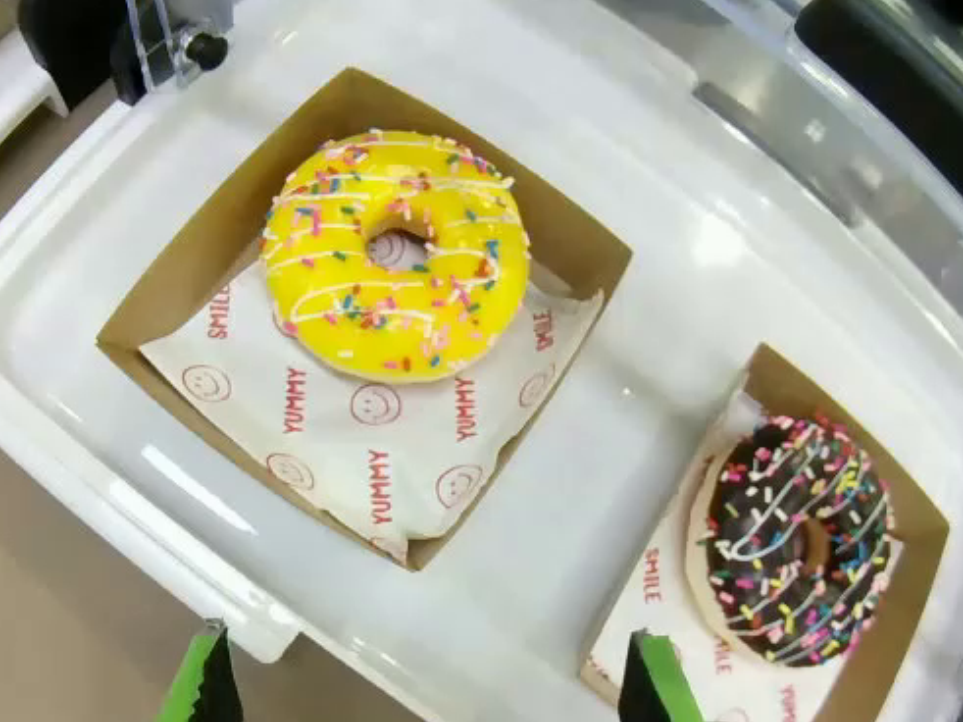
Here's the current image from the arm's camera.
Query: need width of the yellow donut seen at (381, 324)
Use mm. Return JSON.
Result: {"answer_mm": 90}
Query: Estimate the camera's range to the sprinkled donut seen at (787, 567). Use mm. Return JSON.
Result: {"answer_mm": 219}
